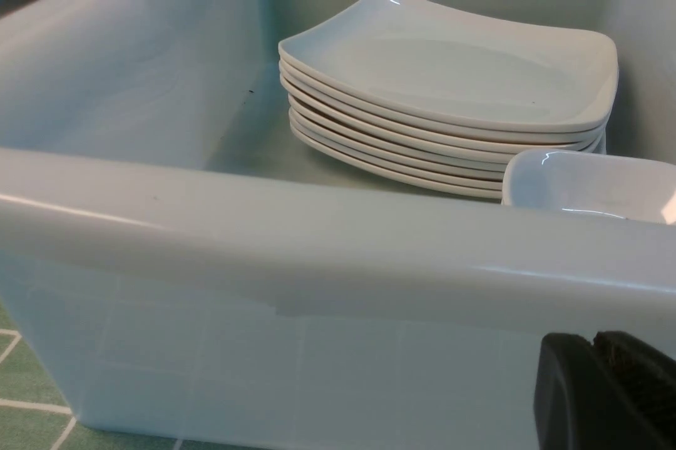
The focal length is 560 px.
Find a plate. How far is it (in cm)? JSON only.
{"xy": [458, 67], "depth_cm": 46.2}
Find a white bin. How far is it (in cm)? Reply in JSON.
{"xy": [130, 89], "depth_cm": 30.6}
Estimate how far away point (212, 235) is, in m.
0.127
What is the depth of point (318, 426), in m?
0.217
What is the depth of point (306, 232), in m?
0.129
